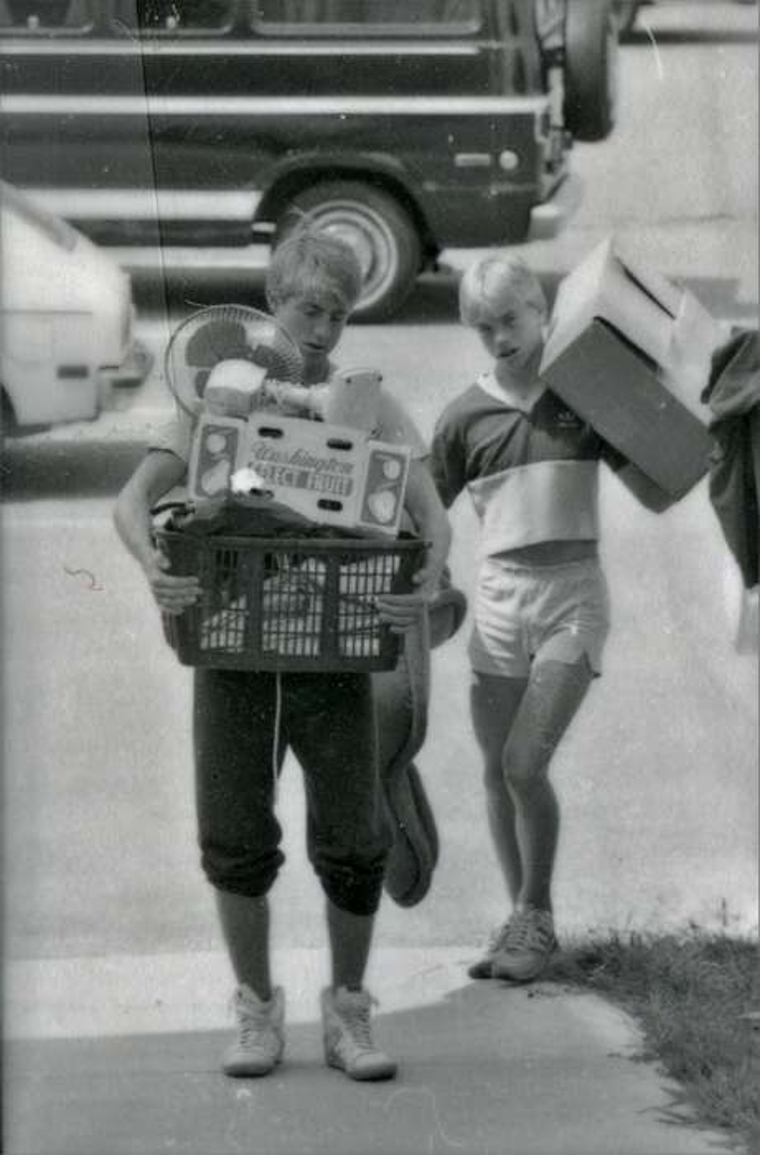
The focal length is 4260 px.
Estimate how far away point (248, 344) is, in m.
7.555
